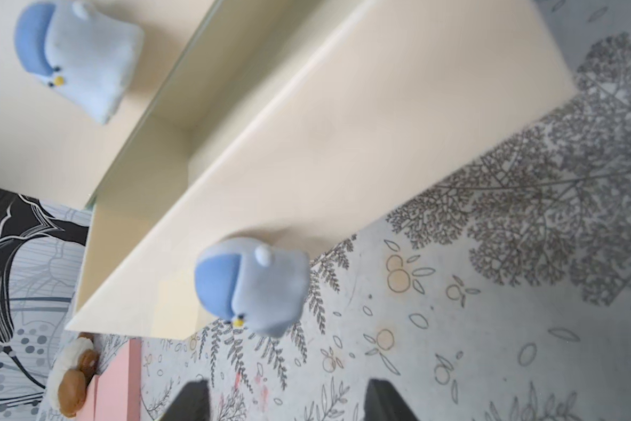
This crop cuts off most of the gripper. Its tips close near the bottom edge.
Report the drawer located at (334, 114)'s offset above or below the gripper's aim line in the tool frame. 67 mm up
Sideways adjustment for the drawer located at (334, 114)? 10 mm right
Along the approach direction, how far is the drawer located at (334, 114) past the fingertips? 18 mm
